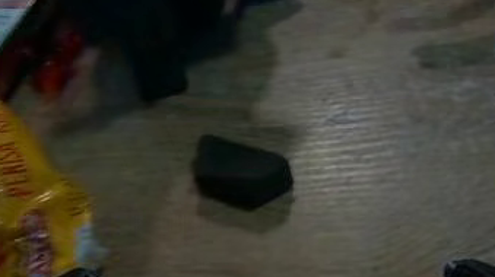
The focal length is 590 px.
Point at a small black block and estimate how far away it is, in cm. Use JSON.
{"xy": [244, 177], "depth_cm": 18.0}
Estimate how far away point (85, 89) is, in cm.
24.1
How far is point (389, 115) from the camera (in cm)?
19.8
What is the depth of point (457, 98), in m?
0.20
